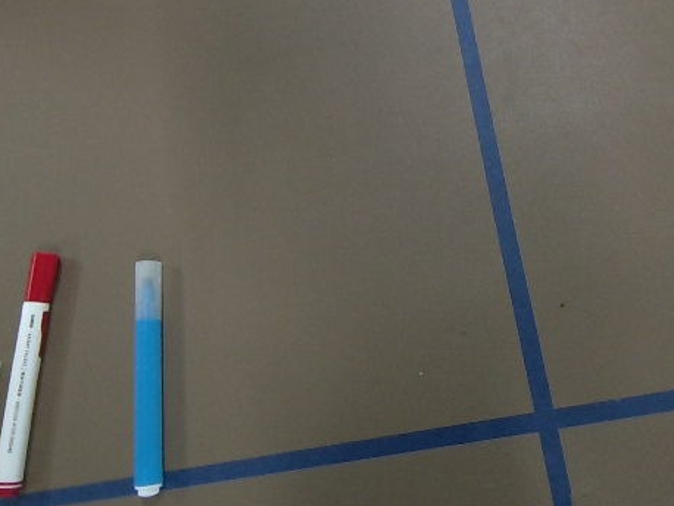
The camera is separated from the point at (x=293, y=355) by 0.40 metres.
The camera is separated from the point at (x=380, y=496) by 0.37 metres.
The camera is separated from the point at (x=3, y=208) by 0.46 metres.
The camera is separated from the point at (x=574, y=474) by 0.35 metres.
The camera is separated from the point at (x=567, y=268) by 0.37 metres.
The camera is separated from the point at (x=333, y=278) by 0.40 metres.
